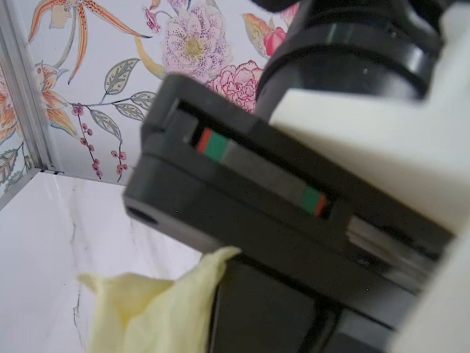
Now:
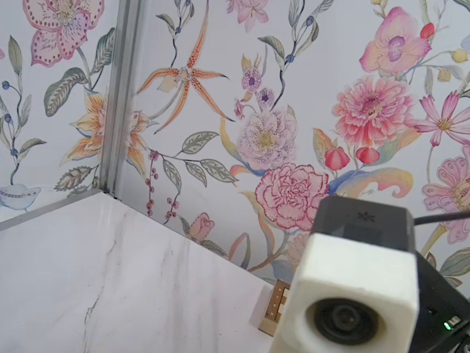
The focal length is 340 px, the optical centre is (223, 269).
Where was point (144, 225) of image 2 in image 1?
[98, 191]
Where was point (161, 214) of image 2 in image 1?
[112, 171]
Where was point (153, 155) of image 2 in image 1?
[77, 109]
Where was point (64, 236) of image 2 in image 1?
[18, 240]
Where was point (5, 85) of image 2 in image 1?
out of view
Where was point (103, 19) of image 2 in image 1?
out of view
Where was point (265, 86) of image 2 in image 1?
out of view
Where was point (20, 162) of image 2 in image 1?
out of view
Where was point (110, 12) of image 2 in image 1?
out of view
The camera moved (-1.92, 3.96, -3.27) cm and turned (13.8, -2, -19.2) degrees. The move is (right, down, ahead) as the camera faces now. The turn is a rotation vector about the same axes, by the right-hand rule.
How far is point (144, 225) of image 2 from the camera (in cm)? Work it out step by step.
Same point in image 1: (98, 191)
Lens distortion: small, but non-square pixels can throw off triangulation
Depth ≈ 71.4 cm
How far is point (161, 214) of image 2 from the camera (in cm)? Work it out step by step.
Same point in image 1: (112, 171)
Lens distortion: small, but non-square pixels can throw off triangulation
Depth ≈ 82.3 cm
